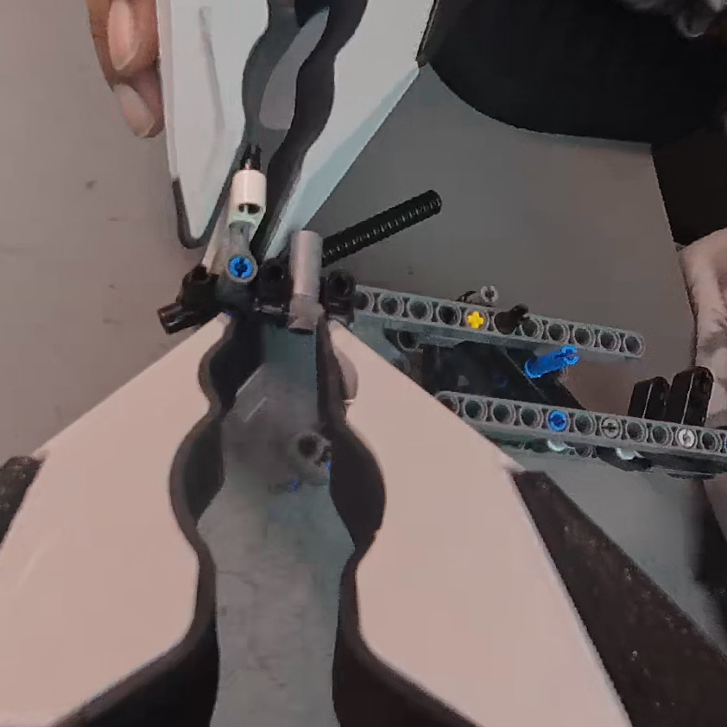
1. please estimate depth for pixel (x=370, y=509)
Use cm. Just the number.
9.6
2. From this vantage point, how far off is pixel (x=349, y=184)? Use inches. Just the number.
10.7
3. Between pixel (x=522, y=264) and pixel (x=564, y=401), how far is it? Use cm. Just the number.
10.8
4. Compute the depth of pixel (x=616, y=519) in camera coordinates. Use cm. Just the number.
27.0
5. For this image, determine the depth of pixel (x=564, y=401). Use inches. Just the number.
8.1
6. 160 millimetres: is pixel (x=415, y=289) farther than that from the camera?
Yes.
